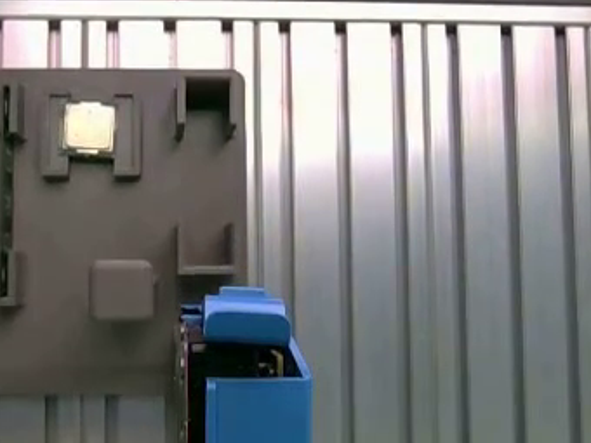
What depth would a depth sensor at the camera report for the spot at (482, 191)? Give it in cm.
49.8

What depth would a depth sensor at the camera report for the spot at (517, 313)? Give it in cm.
49.4

What depth would a depth sensor at the camera report for the spot at (407, 237)? Give it in cm.
48.5

What depth would a depth sensor at the camera report for the spot at (252, 388)? Give it in cm.
12.4

What depth would a depth sensor at the camera report for the spot at (504, 412)? Give it in cm.
48.7

What depth would a depth sensor at the camera report for the spot at (395, 40)? Give it in cm.
50.3

